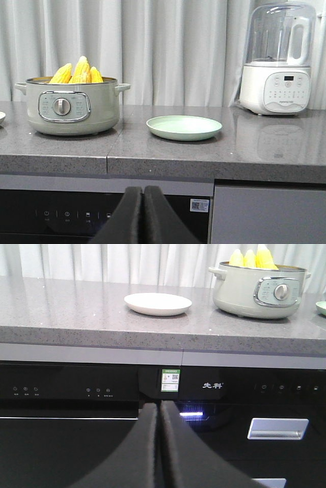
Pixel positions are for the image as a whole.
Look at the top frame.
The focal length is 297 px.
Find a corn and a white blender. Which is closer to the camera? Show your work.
Corn: at (76, 72), depth: about 80.7 cm
White blender: at (277, 59), depth: about 101.5 cm
Depths: 80.7 < 101.5
Answer: corn
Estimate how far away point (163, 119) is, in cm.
85.9
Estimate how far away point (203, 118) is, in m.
0.843
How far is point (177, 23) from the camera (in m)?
1.122
